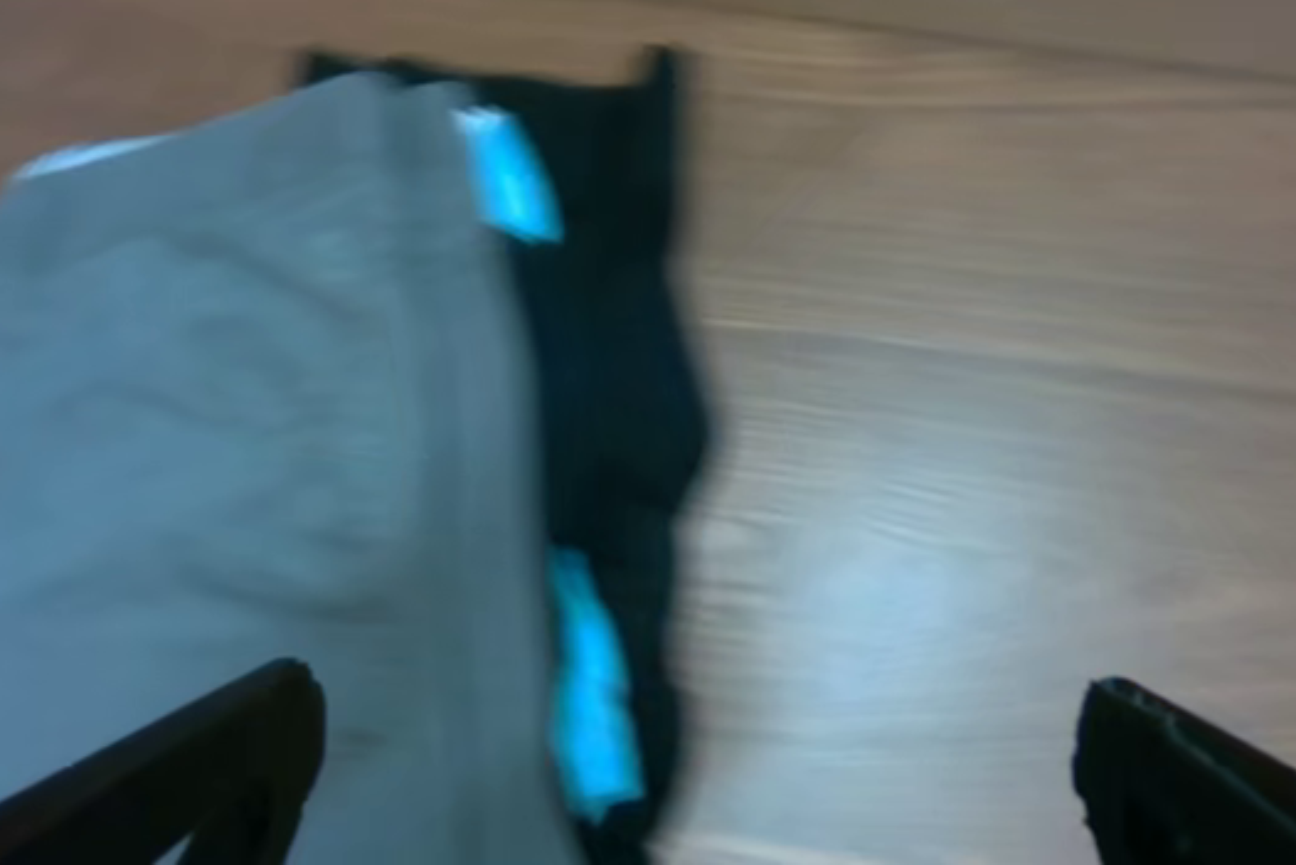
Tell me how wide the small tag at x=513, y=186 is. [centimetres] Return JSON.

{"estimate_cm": 3.1}

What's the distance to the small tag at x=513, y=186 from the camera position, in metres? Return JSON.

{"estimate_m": 0.345}

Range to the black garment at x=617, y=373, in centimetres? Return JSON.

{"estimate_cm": 32.3}

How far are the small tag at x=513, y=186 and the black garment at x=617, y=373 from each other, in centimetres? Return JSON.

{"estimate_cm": 9.7}

